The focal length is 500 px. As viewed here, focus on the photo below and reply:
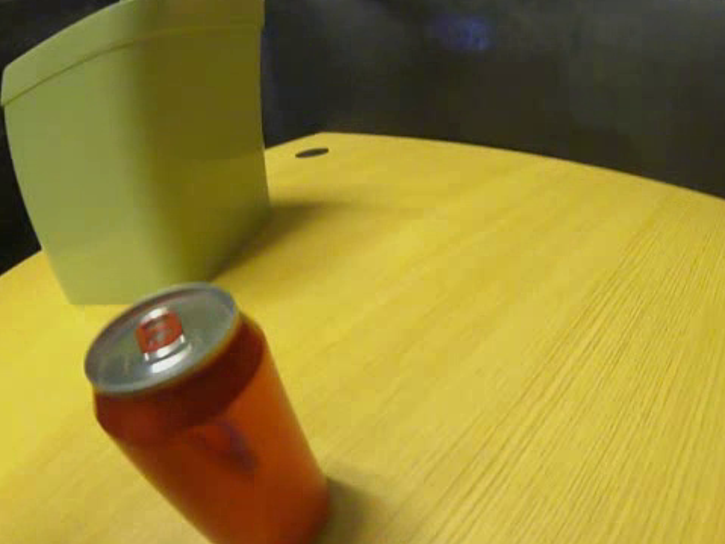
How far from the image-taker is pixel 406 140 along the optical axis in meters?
0.79

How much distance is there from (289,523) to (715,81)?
2.172 ft

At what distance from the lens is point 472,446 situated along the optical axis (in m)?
0.21

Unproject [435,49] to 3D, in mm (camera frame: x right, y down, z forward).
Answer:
(80, -413, 704)

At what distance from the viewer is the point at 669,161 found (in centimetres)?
54.0

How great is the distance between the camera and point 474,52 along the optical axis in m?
0.66

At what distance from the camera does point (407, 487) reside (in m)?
0.20

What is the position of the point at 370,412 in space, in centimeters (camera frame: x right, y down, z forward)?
(0.2, 8.3, 24.6)

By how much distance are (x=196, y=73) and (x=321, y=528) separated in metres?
0.38

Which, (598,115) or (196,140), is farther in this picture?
(598,115)

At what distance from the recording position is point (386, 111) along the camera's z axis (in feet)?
2.72

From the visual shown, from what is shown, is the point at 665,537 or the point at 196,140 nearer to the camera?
the point at 665,537

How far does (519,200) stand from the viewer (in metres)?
0.50

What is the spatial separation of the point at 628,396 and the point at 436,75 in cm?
67.2

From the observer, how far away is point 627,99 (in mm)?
543

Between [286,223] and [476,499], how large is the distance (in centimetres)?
38.8

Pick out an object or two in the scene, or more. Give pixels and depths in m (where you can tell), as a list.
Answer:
- table (703, 365): 0.232 m
- pop can (206, 423): 0.135 m
- bin (143, 146)

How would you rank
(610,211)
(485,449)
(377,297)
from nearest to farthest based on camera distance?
(485,449) < (377,297) < (610,211)
